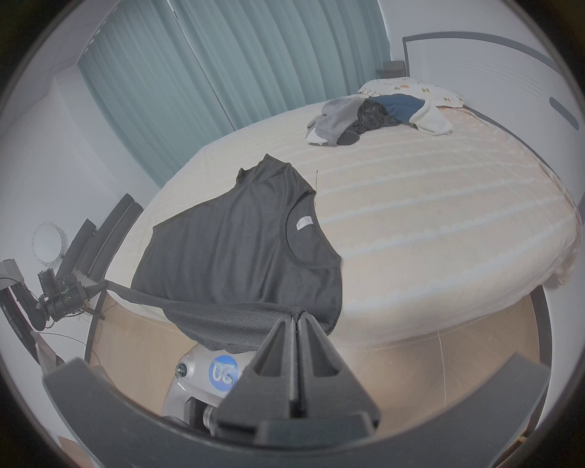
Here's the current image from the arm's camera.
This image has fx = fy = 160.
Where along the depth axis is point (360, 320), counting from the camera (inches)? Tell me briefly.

Point (360, 320) has a depth from the camera of 7.1 inches.

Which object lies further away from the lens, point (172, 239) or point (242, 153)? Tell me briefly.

Looking at point (172, 239) and point (242, 153), the one further back is point (242, 153).

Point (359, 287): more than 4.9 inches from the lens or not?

Yes

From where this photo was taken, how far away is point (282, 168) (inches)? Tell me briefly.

In this image, the depth of point (282, 168) is roughly 16.4 inches.

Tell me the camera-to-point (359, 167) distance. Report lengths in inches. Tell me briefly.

The distance between the lens and point (359, 167) is 13.4 inches.

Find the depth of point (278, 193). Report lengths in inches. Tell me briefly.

The distance between the lens and point (278, 193) is 14.4 inches.

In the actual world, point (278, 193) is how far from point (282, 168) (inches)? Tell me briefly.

The distance separating point (278, 193) and point (282, 168) is roughly 4.0 inches.

